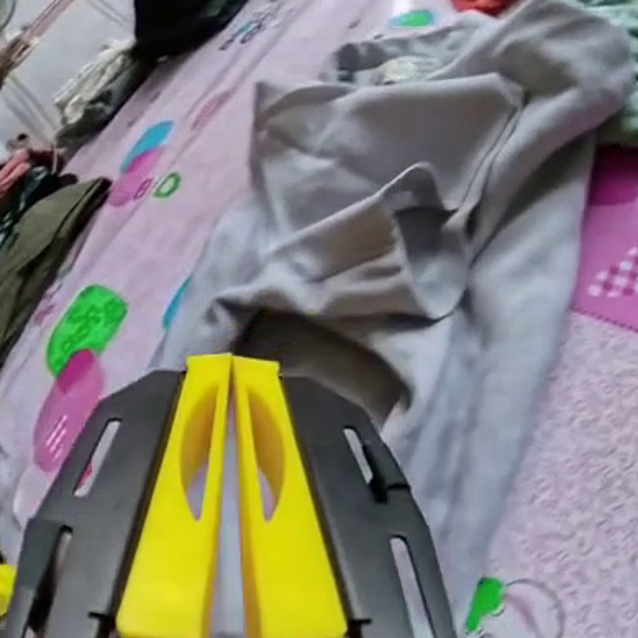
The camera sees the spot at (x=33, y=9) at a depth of 1.30 m.
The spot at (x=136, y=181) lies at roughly 0.61 m from the camera.
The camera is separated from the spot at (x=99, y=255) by 0.51 m.
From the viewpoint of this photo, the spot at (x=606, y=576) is 0.13 m away.
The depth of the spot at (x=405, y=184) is 0.23 m.
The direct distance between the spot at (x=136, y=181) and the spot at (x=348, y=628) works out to 0.65 m.
